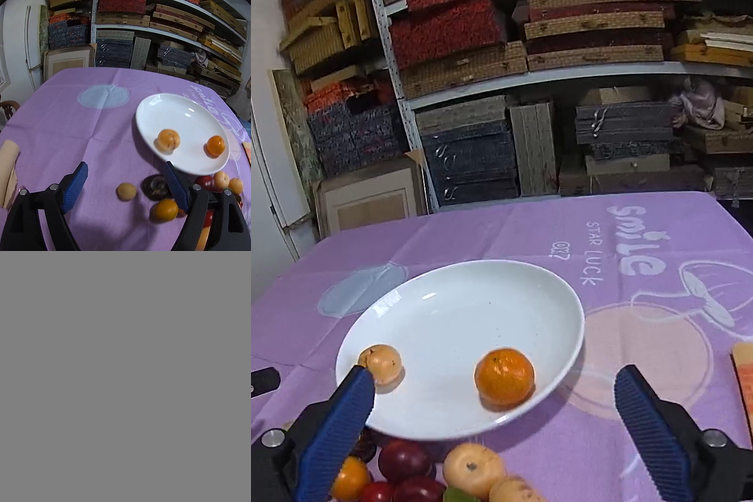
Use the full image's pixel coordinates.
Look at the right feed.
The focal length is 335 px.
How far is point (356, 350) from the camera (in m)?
0.342
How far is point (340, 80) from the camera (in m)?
1.349
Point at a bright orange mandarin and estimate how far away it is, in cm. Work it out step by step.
Pixel: (504, 378)
Opposite edges: (476, 388), (533, 368)
Size in the image = √((533 − 476)² + (388 − 368)²) = 60 px
True size ≈ 4.7 cm
Distance from the camera = focal length × true size / size in the image = 335 × 4.7 / 60 = 26.2 cm
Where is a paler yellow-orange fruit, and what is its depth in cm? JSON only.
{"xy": [381, 365], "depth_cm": 29.3}
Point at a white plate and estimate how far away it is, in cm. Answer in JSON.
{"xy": [456, 304], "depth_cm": 41.0}
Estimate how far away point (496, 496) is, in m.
0.169
